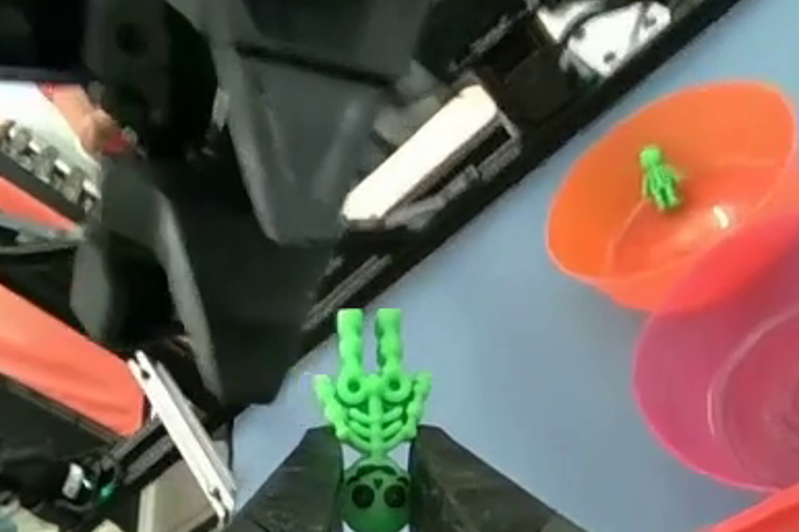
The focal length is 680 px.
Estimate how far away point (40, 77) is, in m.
0.166
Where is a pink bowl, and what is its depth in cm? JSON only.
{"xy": [737, 394], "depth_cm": 28.0}
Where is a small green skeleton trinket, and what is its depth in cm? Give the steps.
Pixel: (663, 176)
Opposite edges: (659, 147), (664, 211)
Size in pixels = √((664 - 659)² + (211 - 147)²) = 64 px
True size ≈ 3.5 cm
Depth = focal length × true size / size in pixels = 680 × 3.5 / 64 = 37.2 cm
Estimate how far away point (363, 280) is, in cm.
55.1
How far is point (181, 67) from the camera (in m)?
0.160
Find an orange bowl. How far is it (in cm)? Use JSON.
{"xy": [628, 247], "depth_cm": 37.3}
